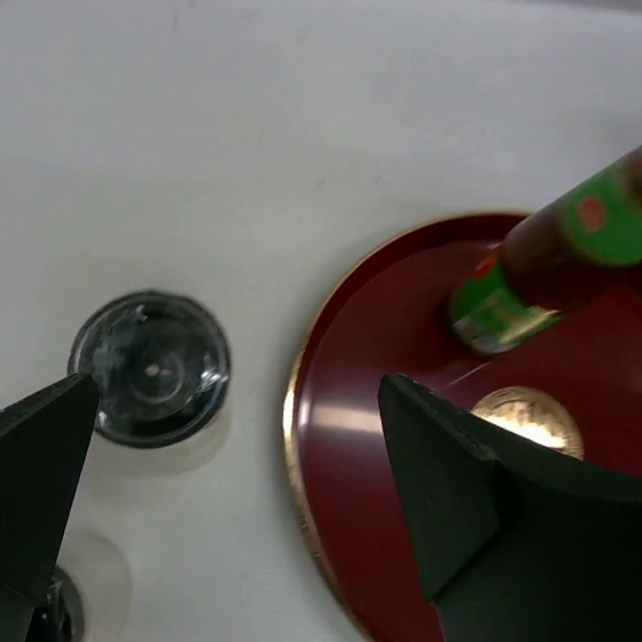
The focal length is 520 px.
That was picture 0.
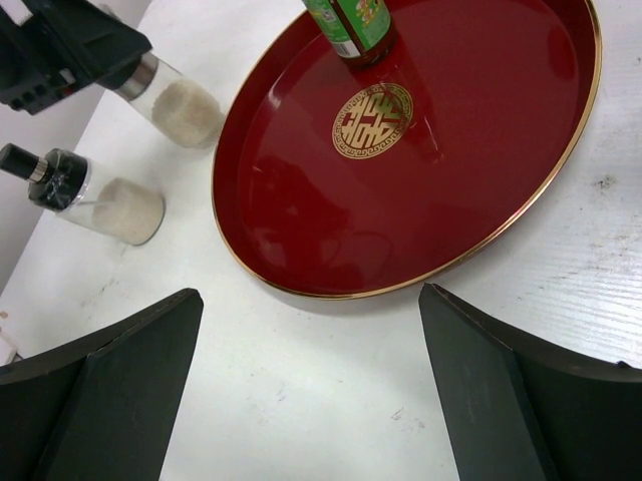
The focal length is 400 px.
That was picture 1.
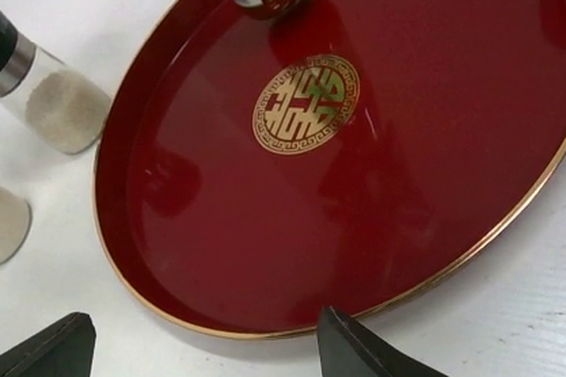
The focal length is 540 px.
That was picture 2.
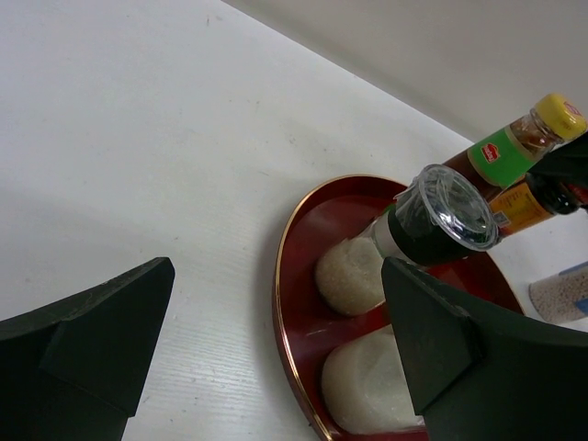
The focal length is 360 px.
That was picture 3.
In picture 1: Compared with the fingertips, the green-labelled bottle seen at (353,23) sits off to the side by 0.030 meters right.
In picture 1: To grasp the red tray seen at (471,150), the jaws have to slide right.
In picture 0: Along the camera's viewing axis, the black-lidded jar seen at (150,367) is 0.205 meters out.
